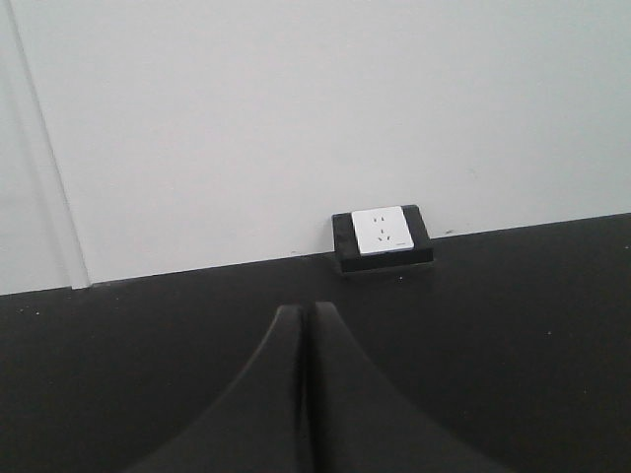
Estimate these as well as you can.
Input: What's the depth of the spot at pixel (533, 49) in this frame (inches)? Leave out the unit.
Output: 30
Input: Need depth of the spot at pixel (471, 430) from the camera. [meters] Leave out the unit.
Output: 0.44
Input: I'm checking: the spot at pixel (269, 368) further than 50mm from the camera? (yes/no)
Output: Yes
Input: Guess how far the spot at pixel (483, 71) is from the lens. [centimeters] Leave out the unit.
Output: 76
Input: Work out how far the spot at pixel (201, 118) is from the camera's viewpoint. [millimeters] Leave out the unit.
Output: 758
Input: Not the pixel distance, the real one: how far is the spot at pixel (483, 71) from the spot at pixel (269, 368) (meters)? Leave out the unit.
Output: 0.78
